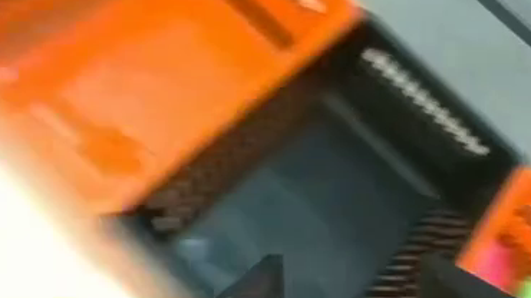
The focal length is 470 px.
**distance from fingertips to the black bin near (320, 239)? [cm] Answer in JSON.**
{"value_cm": 13}

